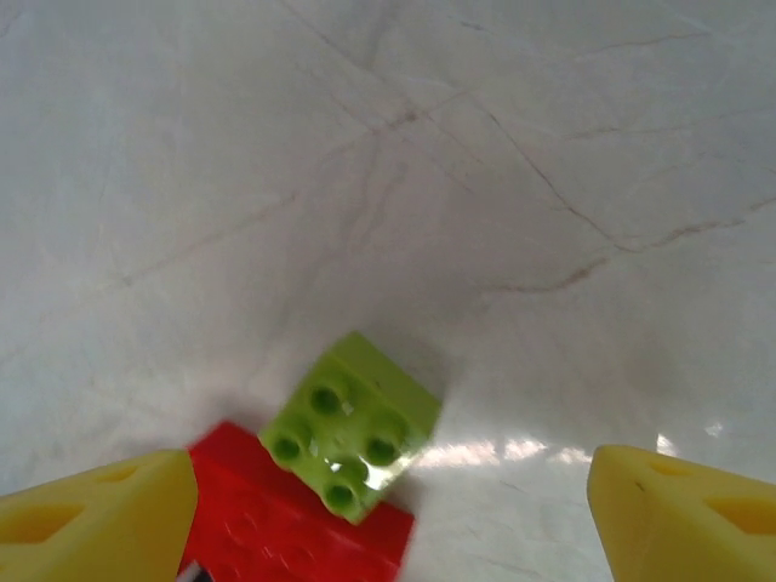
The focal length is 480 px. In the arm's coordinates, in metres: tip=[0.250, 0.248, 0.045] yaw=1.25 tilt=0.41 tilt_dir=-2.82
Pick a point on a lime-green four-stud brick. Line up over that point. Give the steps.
Lime-green four-stud brick: at (352, 424)
Spot straight below the gripper: (407, 438)
Gap right in the picture ≈ -0.012 m
Gap up in the picture ≈ 0.002 m
Picture right, in the arm's axes = (cos(yaw), sin(yaw)) = (cos(1.25), sin(1.25)) = (0.315, 0.949)
Picture up, in the arm's axes = (-sin(yaw), cos(yaw)) = (-0.949, 0.315)
Move = gap right · picture right + gap up · picture up = -0.012 · (0.315, 0.949) + 0.002 · (-0.949, 0.315) = (-0.006, -0.011) m
New position = tip + move = (0.250, 0.248) + (-0.006, -0.011) = (0.244, 0.237) m
Length of the move = √((-0.006)² + (-0.011)²) = 0.013 m
Lined up already (within 0.02 m)? 0.013 < 0.02, so yes
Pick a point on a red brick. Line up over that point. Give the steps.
Red brick: at (291, 528)
Spot straight below the gripper: (407, 438)
Gap right in the picture ≈ -0.030 m
Gap up in the picture ≈ -0.027 m
Picture right, in the arm's axes = (cos(yaw), sin(yaw)) = (cos(1.25), sin(1.25)) = (0.315, 0.949)
Picture up, in the arm's axes = (-sin(yaw), cos(yaw)) = (-0.949, 0.315)
Move = gap right · picture right + gap up · picture up = -0.030 · (0.315, 0.949) + (-0.027) · (-0.949, 0.315) = (0.016, -0.037) m
New position = tip + move = (0.250, 0.248) + (0.016, -0.037) = (0.266, 0.211) m
Length of the move = √(0.016² + (-0.037)²) = 0.040 m
Lined up already (within 0.02 m)? 0.040 ≥ 0.02, so no
